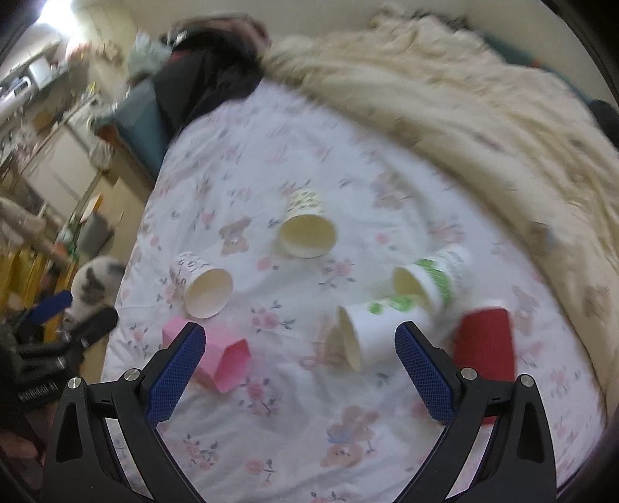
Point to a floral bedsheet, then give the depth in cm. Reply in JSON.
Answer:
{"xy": [293, 406], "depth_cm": 22.2}

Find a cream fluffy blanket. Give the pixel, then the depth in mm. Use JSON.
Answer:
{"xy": [444, 101], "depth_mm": 319}

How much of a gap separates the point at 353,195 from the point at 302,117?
0.272 m

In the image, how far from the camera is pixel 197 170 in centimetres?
43.4

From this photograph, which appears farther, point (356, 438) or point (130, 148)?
point (130, 148)

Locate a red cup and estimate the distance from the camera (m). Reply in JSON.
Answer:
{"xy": [486, 341], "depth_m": 0.161}

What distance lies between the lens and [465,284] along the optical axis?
0.686 feet

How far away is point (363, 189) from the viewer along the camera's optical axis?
35.2cm

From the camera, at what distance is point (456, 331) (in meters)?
0.222

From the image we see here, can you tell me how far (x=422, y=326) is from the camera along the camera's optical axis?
0.646 ft

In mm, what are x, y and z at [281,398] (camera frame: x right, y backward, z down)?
(-20, -229, 156)

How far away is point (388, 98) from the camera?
0.355 metres

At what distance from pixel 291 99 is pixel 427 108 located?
1.216ft

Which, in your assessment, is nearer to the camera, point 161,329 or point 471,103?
point 161,329

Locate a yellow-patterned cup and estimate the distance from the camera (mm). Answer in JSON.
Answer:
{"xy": [307, 226], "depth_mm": 277}

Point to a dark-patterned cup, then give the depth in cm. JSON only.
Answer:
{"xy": [200, 284], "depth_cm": 25.2}

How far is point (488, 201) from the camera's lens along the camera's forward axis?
0.885ft

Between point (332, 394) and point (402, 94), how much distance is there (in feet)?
1.623

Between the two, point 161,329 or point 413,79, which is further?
point 413,79

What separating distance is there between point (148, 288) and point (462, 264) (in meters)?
0.424

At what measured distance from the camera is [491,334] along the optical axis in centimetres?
16.1

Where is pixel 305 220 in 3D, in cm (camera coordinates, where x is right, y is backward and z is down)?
(0.7, -27.0, -4.2)
